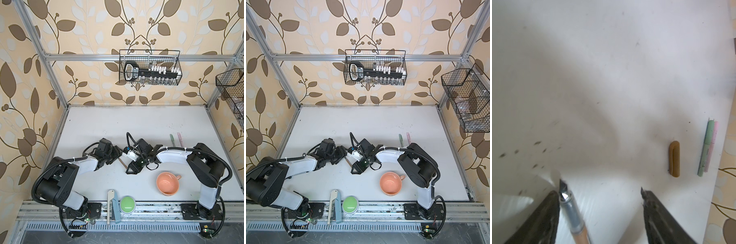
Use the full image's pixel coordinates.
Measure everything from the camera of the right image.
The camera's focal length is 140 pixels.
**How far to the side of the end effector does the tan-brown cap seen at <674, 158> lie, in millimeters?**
117 mm right

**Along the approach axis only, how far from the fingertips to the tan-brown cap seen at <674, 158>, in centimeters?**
10 cm

